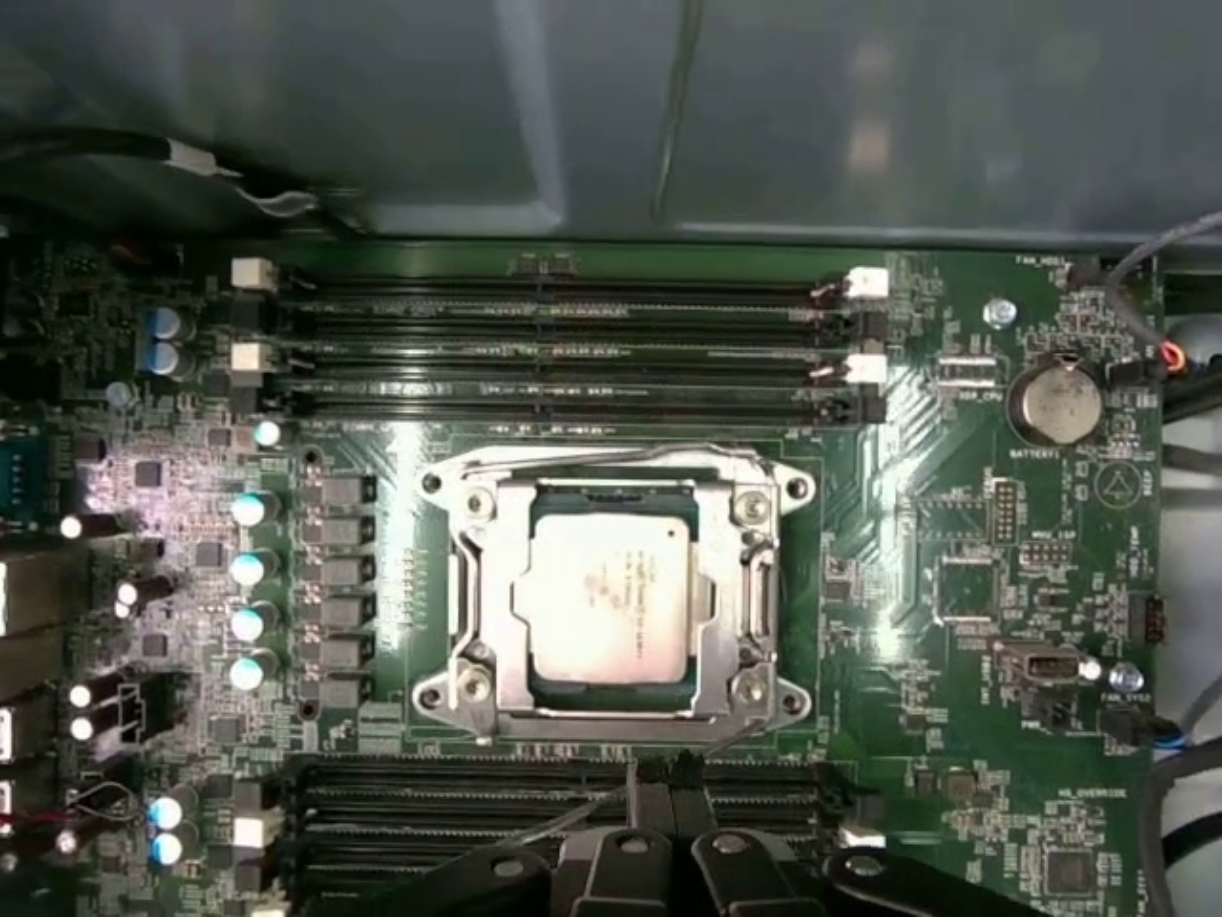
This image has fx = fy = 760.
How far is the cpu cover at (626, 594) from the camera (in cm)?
19.1
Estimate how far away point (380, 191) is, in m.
0.178
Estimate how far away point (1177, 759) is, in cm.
17.6
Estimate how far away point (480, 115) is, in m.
0.138
